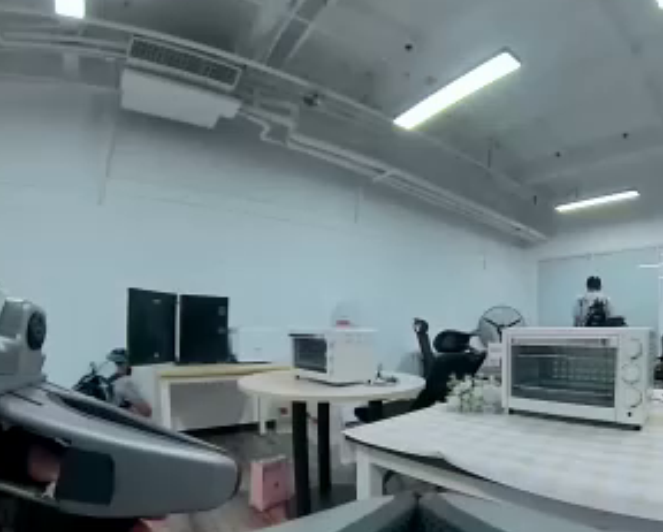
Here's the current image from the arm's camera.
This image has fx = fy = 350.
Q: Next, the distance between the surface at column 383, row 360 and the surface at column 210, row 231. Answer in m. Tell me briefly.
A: approx 2.49 m
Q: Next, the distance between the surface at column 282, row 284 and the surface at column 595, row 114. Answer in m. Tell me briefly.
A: approx 4.54 m
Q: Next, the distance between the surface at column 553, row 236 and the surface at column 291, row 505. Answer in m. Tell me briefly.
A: approx 6.11 m
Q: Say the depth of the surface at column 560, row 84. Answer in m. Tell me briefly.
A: The depth is 3.37 m.
